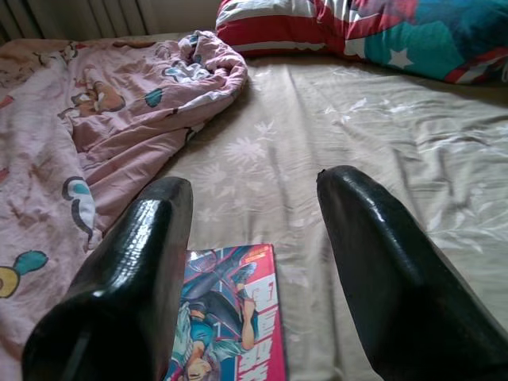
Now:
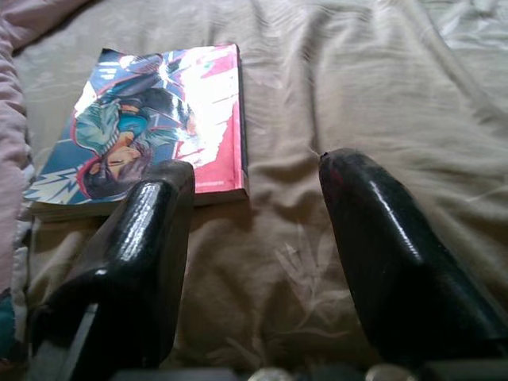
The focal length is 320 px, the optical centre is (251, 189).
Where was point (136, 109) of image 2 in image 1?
[203, 316]
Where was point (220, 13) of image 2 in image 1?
[254, 197]
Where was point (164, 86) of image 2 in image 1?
[220, 289]
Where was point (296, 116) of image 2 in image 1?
[321, 327]
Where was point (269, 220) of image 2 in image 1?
out of view
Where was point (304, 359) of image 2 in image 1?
out of view
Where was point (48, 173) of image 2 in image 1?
out of view
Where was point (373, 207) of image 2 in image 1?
on the gripper
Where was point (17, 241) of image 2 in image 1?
out of view
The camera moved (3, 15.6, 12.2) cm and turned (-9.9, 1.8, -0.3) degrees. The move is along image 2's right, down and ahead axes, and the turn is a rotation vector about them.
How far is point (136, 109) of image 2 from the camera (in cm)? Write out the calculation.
Same point in image 1: (203, 316)
Lens distortion: small
With the camera's turn undone = (203, 316) rotated by (9.9, -1.8, 0.3) degrees = (195, 256)
Disparity in y = 256 - 109 = 147 px
Pixels from centre = 256 - 189 = 67 px
Depth = (focal length × move down - pixels from centre × move ahead) / disparity = (320 × 15.6 - 67 × 12.2) / 147 = (4992 - 817.4) / 147 = 4174.6 / 147 = 28.4 cm
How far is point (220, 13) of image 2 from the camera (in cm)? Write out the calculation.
Same point in image 1: (254, 197)
Lens distortion: small
With the camera's turn undone = (254, 197) rotated by (9.9, -1.8, 0.3) degrees = (244, 141)
Disparity in y = 141 - 13 = 128 px
Pixels from centre = 141 - 189 = -48 px
Depth = (focal length × move down - pixels from centre × move ahead) / disparity = (320 × 15.6 - (-48) × 12.2) / 128 = (4992 - (-585.6)) / 128 = 5577.6 / 128 = 43.6 cm
